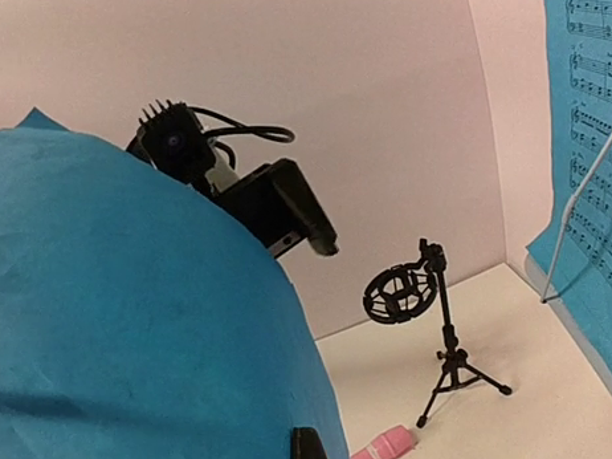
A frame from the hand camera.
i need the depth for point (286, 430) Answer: about 87mm
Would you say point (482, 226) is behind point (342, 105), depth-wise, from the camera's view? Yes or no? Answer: yes
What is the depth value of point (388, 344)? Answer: about 902mm
